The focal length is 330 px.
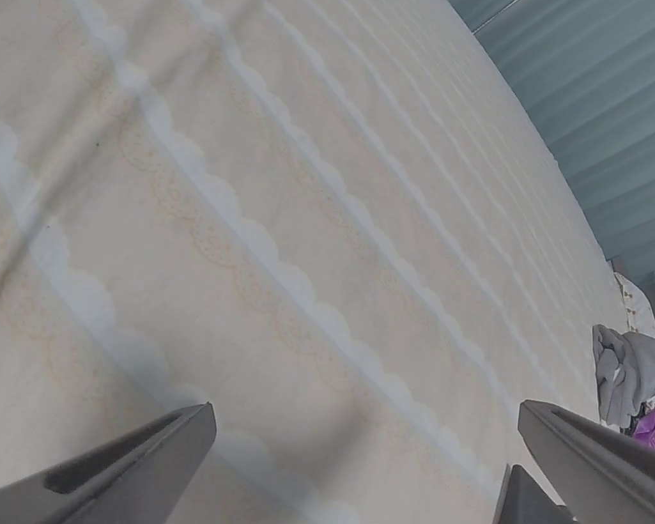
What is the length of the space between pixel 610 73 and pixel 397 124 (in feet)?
4.496

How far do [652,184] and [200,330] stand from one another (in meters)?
1.775

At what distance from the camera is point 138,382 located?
113 millimetres

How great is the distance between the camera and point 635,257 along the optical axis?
1249 millimetres

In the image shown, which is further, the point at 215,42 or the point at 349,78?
the point at 349,78

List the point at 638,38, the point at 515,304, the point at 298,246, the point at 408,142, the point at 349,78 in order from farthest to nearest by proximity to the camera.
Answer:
the point at 638,38 → the point at 515,304 → the point at 408,142 → the point at 349,78 → the point at 298,246

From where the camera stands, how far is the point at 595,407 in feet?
1.341

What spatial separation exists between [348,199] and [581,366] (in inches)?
18.54

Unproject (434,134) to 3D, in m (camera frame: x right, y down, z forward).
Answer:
(0.117, -0.142, 0.341)

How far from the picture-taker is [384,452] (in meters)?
0.164

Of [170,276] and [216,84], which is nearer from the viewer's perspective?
[170,276]

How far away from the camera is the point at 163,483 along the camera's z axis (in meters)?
0.070

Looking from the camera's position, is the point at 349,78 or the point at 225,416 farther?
the point at 349,78

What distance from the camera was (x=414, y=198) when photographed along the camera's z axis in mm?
269

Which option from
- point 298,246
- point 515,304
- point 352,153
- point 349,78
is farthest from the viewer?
point 515,304

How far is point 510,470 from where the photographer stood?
0.224m

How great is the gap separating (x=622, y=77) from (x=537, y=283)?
1.274m

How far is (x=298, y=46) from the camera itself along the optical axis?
0.796 feet

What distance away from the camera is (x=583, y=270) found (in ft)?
2.115

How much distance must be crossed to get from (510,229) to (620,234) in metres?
1.457

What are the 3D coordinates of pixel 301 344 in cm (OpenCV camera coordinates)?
(-1.3, 4.0, 16.0)

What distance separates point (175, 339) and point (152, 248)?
3.9 centimetres

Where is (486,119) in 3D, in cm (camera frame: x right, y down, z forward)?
(28.1, -25.8, 52.1)
